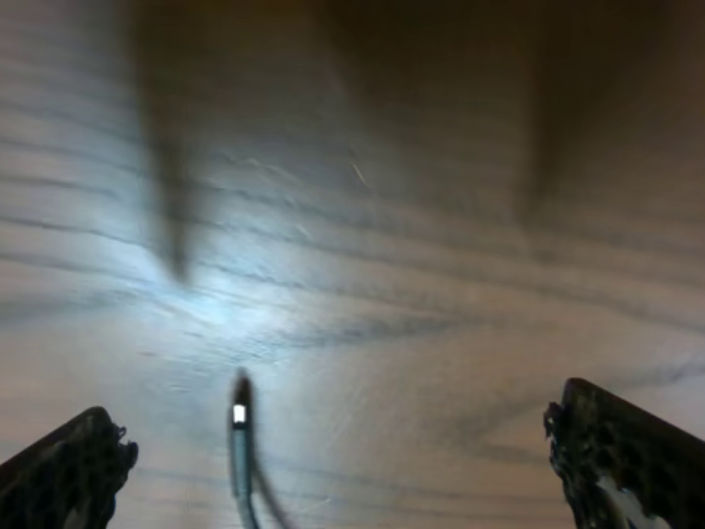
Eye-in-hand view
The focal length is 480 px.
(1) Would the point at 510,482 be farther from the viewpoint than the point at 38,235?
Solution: yes
